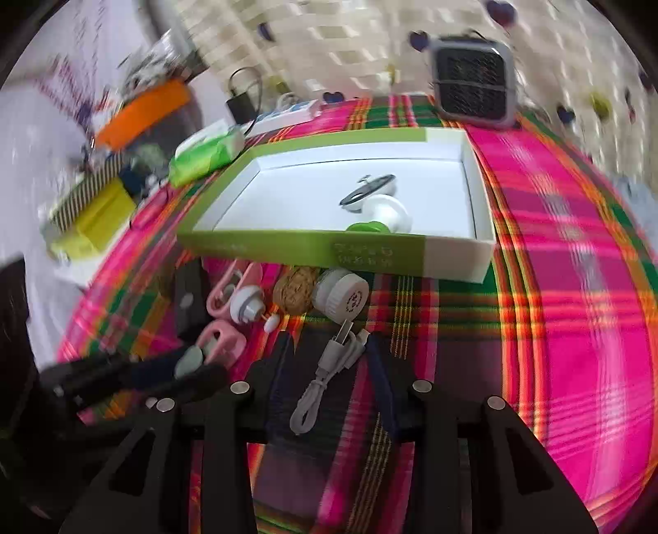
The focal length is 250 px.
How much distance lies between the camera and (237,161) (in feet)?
0.844

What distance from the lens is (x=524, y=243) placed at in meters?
0.136

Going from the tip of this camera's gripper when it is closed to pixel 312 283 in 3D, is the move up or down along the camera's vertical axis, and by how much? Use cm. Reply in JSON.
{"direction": "up", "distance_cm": 3.2}

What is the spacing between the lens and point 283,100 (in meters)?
0.414

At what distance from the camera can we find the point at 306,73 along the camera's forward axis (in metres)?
0.392

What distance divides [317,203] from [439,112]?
24.7 centimetres

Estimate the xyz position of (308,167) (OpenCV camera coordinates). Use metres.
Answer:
(-0.021, -0.120, 0.264)

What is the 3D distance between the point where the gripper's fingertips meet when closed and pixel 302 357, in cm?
1.9

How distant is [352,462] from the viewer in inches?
3.70

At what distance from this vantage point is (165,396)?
0.096 metres

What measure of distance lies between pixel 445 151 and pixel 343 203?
0.120m

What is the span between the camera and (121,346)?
0.591 feet

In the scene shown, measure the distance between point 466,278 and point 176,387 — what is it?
0.169 m

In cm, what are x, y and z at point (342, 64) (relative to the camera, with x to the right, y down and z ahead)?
(2.8, -41.2, 36.7)

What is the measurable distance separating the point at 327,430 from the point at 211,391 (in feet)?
0.219

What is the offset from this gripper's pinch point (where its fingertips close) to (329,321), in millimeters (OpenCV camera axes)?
(0, -10, 16)

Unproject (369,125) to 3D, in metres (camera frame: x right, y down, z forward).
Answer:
(0.060, -0.216, 0.316)

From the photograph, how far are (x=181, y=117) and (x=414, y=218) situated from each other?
2.094 ft

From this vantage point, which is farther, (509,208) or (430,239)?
(509,208)

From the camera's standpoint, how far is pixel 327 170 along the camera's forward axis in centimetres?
24.7

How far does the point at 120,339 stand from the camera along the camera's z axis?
186mm

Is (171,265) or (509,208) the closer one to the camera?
(509,208)

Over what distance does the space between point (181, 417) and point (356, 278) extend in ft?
0.330

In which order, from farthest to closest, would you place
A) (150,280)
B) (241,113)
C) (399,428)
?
(241,113) > (150,280) > (399,428)

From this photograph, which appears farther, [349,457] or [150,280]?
[150,280]

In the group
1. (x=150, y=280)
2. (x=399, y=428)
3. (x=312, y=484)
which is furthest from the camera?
(x=150, y=280)

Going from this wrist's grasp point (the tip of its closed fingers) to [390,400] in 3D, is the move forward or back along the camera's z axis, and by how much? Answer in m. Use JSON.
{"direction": "back", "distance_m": 0.055}
